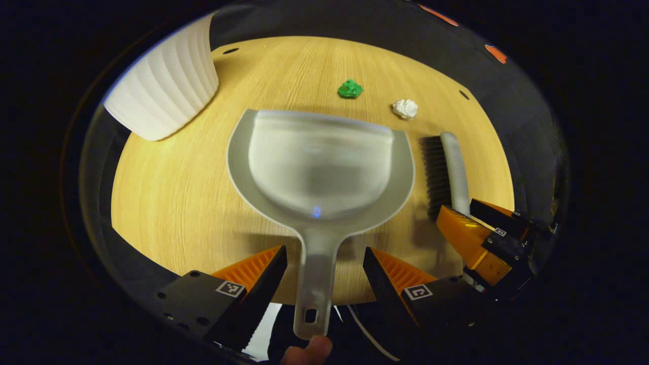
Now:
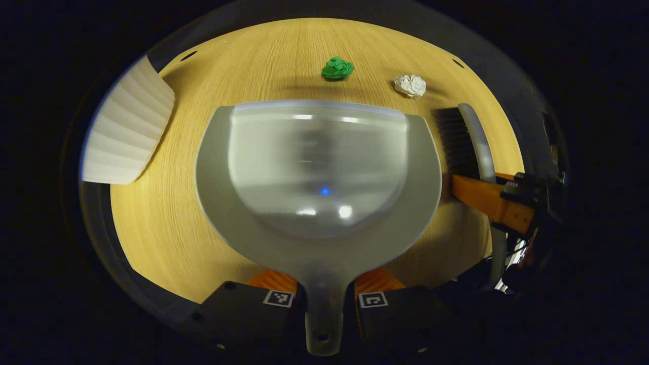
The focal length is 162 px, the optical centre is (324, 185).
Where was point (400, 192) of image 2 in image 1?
[394, 184]
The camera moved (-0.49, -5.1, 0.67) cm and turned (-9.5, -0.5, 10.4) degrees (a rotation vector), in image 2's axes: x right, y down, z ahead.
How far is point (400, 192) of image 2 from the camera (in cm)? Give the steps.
Match in image 1: (394, 184)
Lens distortion: too large to triangulate
Depth by eye ≈ 15.6 cm
